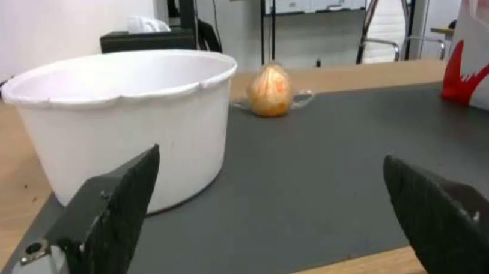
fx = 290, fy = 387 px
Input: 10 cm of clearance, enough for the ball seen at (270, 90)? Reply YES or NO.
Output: YES.
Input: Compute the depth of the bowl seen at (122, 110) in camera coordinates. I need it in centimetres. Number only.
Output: 22.3
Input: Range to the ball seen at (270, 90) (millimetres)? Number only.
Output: 478
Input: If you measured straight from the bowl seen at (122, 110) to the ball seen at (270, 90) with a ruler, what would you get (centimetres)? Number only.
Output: 29.4
